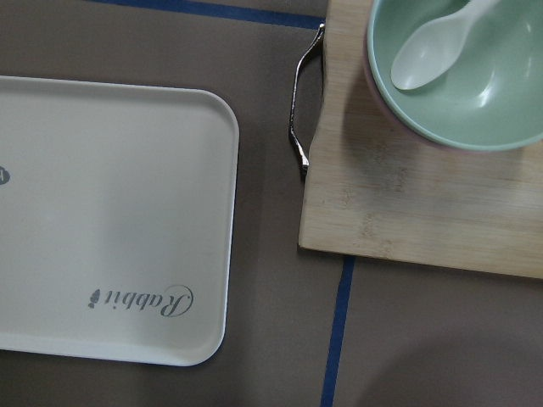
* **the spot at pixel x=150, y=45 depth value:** 31.1 centimetres
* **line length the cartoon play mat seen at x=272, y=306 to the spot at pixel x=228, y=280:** cartoon play mat not visible
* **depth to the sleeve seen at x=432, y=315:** not found
